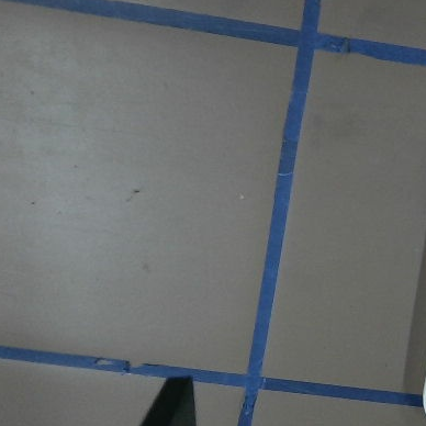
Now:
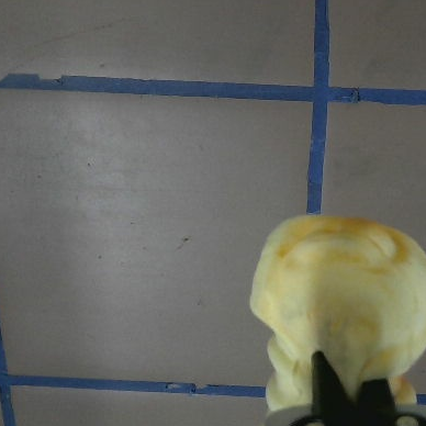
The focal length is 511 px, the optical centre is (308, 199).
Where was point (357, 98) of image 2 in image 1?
[347, 49]
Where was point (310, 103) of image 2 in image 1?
[294, 49]
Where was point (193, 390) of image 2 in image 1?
[127, 368]
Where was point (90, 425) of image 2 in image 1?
[1, 402]
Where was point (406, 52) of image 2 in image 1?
[405, 3]
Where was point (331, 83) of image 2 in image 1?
[320, 29]
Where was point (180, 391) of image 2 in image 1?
[111, 369]
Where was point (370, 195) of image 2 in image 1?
[350, 161]
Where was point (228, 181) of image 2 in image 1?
[193, 128]
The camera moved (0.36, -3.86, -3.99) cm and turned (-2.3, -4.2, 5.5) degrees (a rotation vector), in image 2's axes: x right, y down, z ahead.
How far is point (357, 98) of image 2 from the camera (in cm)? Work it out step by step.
Match in image 1: (347, 49)
Lens distortion: small
Corrected for the turn = (347, 49) rotated by (2.3, 4.2, -5.5) degrees = (370, 20)
Disparity in y = 20 - 98 = -78 px
Pixels from centre = 20 - 199 = -179 px
Depth = (focal length * move down - pixels from centre * move ahead) / disparity = (511 * (-3.86) - (-179) * (-3.99)) / (-78) = (-1972.46 - 714.21) / (-78) = -2686.67 / (-78) = 34.4 cm
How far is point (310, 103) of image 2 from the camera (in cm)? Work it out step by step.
Match in image 1: (294, 49)
Lens distortion: small
Corrected for the turn = (294, 49) rotated by (2.3, 4.2, -5.5) degrees = (316, 27)
Disparity in y = 27 - 103 = -76 px
Pixels from centre = 27 - 199 = -172 px
Depth = (focal length * move down - pixels from centre * move ahead) / disparity = (511 * (-3.86) - (-172) * (-3.99)) / (-76) = (-1972.46 - 686.28) / (-76) = -2658.74 / (-76) = 35.0 cm
